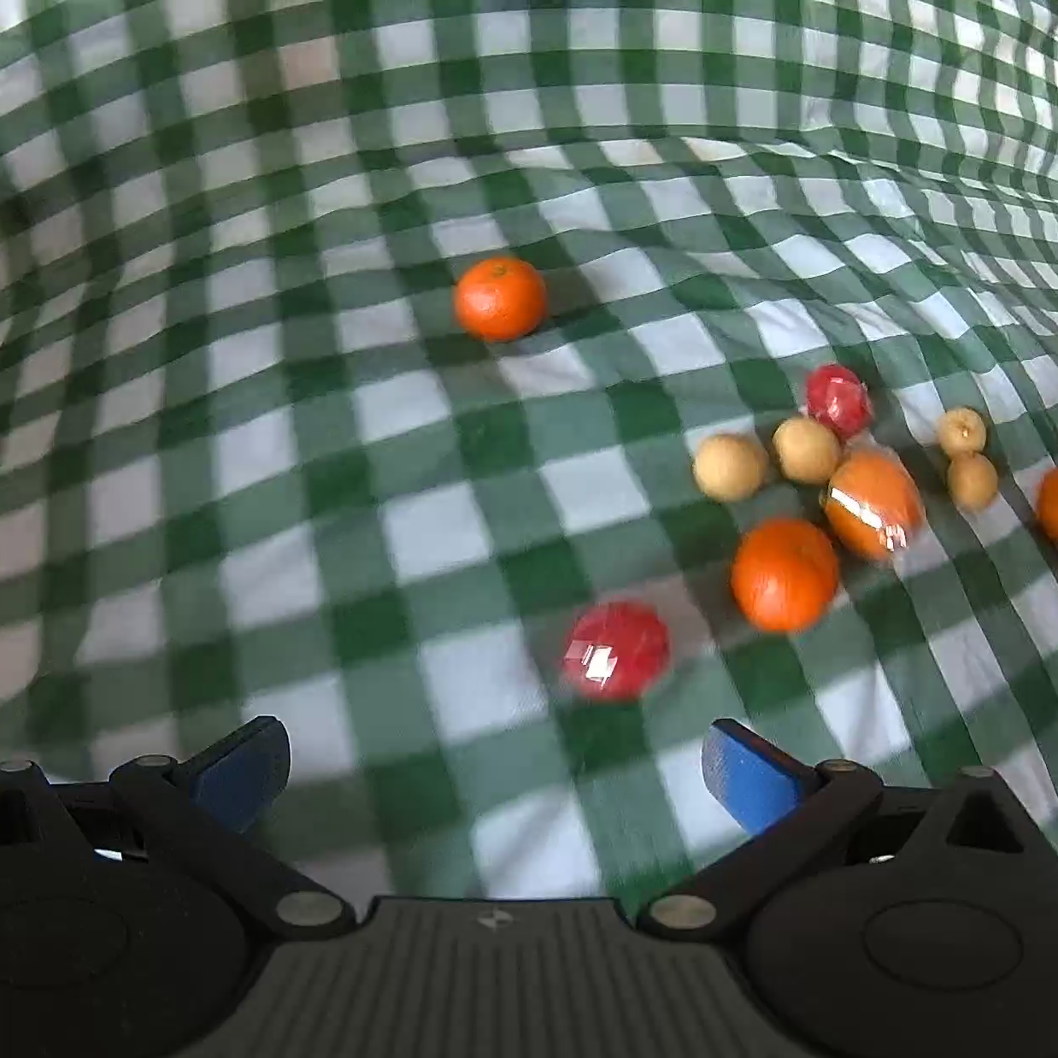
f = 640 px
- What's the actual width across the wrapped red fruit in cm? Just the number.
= 3.1
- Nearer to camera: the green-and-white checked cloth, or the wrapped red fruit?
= wrapped red fruit
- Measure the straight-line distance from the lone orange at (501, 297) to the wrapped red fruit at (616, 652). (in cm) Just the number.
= 15.0
